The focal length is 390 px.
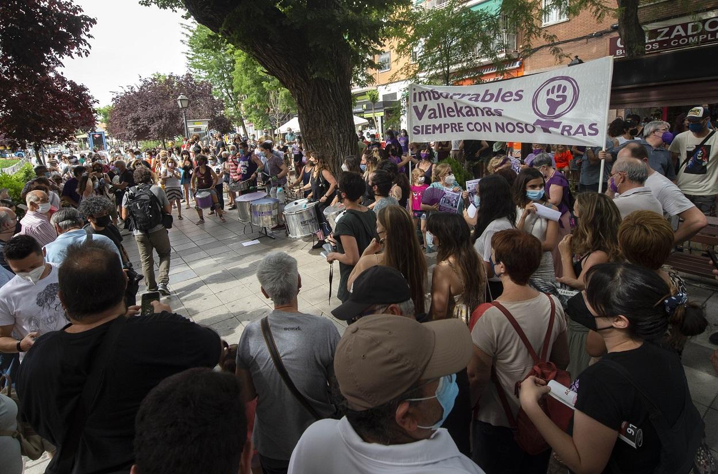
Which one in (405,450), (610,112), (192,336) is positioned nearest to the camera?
(405,450)

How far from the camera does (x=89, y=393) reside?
1.58 metres

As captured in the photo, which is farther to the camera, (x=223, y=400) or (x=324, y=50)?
(x=324, y=50)

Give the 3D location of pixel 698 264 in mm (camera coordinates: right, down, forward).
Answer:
(4085, 332, 4742)

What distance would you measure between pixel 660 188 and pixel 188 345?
4.11 metres

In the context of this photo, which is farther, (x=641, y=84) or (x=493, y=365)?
(x=641, y=84)

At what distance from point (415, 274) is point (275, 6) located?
24.5ft

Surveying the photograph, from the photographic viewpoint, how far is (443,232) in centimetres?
281

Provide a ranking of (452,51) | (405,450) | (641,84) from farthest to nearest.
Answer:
(452,51) → (641,84) → (405,450)

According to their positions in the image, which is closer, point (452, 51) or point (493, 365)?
point (493, 365)

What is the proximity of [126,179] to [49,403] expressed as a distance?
10.1 metres

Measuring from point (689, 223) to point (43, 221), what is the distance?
23.5ft

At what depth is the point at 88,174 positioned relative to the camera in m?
9.13

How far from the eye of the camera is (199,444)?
1.01 meters

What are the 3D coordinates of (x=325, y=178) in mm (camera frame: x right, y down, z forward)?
(-665, -1160, 7797)

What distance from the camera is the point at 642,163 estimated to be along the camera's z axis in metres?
3.54

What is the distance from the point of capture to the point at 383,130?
31.8 meters

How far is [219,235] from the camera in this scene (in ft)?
31.4

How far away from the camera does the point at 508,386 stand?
2.06 meters

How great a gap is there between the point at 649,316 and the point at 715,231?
15.2ft

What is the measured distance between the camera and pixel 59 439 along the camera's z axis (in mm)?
1613

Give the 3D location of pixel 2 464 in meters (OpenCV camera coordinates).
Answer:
(-1.76, 1.12, 1.95)

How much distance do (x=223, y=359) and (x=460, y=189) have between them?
4.49 m
